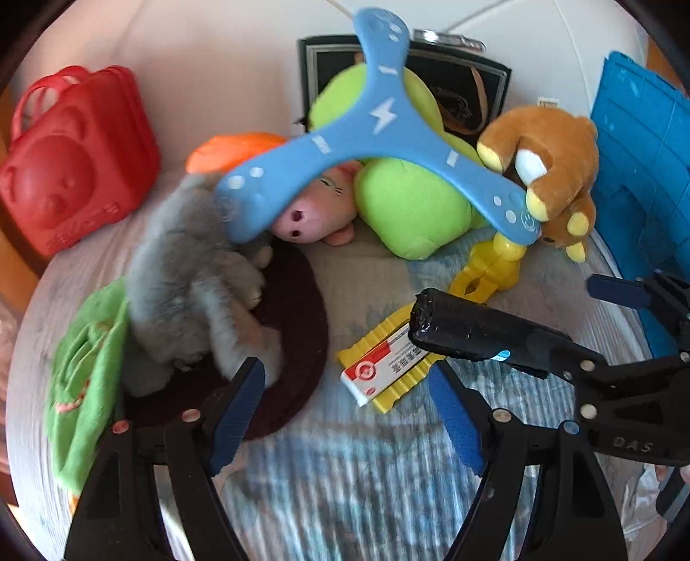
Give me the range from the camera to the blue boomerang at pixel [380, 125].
The blue boomerang at pixel [380, 125] sits about 0.157 m away.
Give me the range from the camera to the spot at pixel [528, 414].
The spot at pixel [528, 414] sits about 0.152 m away.
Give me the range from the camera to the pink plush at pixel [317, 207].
The pink plush at pixel [317, 207] sits about 0.178 m away.
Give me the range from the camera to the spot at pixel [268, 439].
The spot at pixel [268, 439] sits about 0.150 m away.
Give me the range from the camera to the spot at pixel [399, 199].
The spot at pixel [399, 199] sits about 0.186 m away.
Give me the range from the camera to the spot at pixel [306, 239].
The spot at pixel [306, 239] sits about 0.189 m away.
